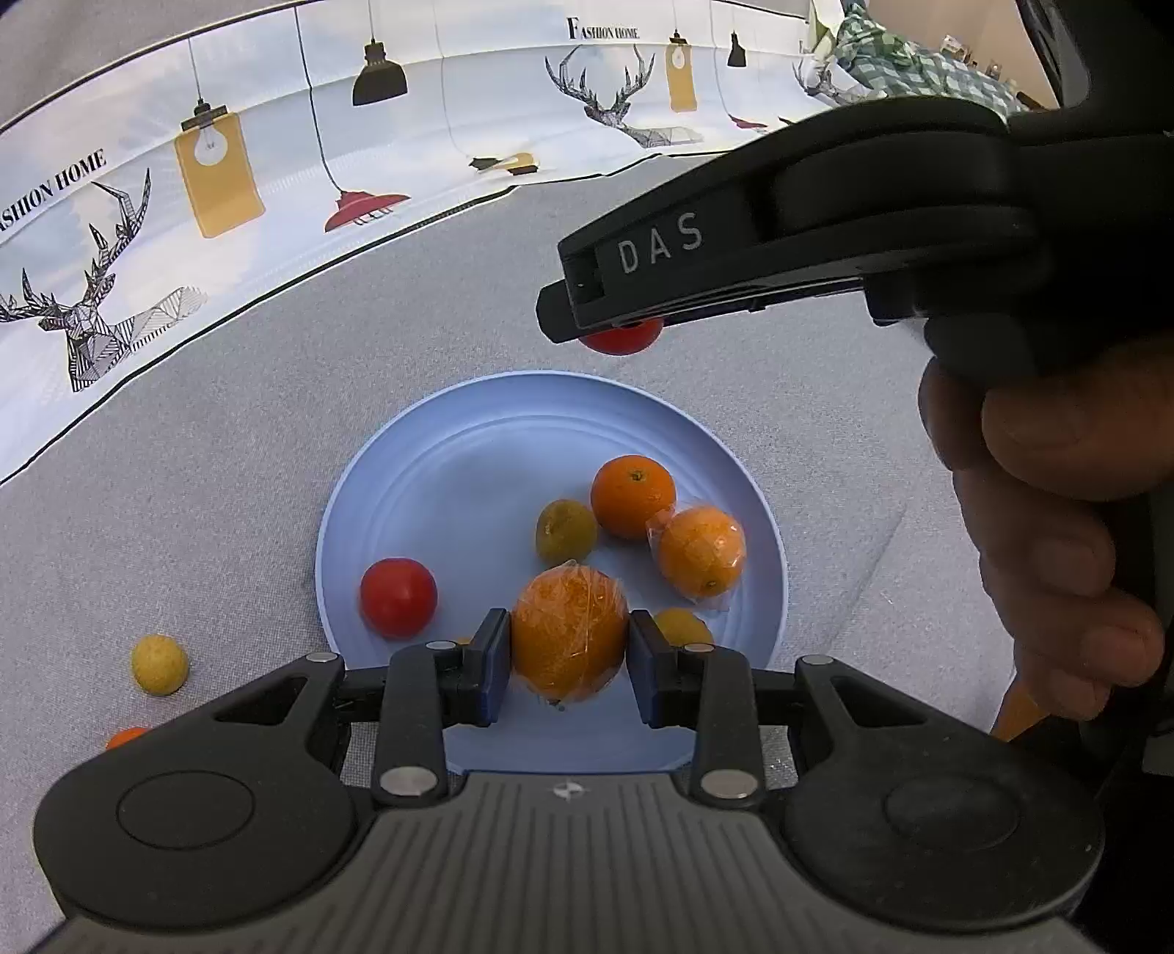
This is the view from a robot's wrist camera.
If this photo were flipped upside down, would the small yellow ball-like fruit at column 158, row 665 appear above the bare orange at column 633, row 496? -> yes
Suppose the picture is rotated 270 degrees counterclockwise. Is the small yellow ball-like fruit at column 158, row 665 then in the top or bottom half? -> top
Does nudging the red tomato at column 398, row 596 on its left side, as the camera sees it, move it closer or farther, relative to the small yellow ball-like fruit at column 158, row 665? -> farther
